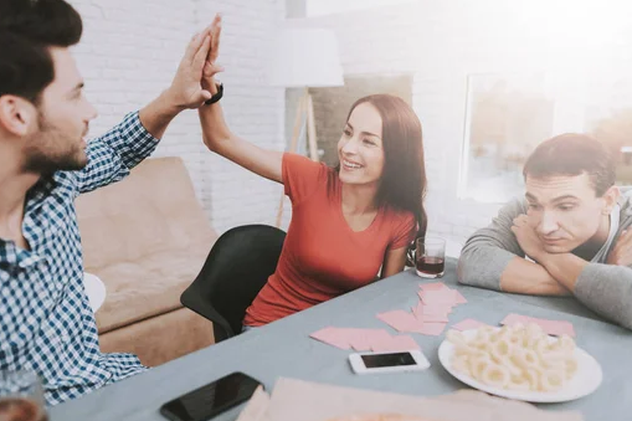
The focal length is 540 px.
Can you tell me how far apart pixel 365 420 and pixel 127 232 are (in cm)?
268

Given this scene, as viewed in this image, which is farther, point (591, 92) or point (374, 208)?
point (591, 92)

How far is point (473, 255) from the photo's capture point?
5.04 ft

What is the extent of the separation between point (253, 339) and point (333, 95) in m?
3.27

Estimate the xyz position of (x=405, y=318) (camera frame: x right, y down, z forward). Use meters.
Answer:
(0.21, 0.26, 1.28)

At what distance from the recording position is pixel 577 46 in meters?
2.95

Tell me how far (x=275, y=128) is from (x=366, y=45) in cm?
111

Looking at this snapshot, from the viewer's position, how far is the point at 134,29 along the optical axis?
3.62 m

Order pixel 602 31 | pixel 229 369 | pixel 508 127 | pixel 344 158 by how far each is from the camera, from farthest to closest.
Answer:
pixel 508 127
pixel 602 31
pixel 344 158
pixel 229 369

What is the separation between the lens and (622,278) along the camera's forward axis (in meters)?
1.25

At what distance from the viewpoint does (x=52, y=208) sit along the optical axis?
1.23 meters

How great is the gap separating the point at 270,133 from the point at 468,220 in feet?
6.13

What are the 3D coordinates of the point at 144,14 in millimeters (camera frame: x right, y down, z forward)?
(-1149, -1316, 3659)

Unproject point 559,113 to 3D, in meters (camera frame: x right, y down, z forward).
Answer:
(1.41, -0.56, 3.12)

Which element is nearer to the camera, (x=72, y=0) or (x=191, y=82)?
(x=191, y=82)

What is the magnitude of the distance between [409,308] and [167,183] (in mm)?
2495

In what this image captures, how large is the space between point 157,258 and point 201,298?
1.66 m

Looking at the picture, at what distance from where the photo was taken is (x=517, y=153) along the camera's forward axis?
3.42 m

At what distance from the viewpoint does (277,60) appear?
11.3 feet

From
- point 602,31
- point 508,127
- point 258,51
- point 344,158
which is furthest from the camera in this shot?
point 258,51

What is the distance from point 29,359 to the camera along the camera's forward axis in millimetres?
1094

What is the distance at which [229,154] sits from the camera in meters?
1.75

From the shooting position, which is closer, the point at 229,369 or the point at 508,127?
the point at 229,369
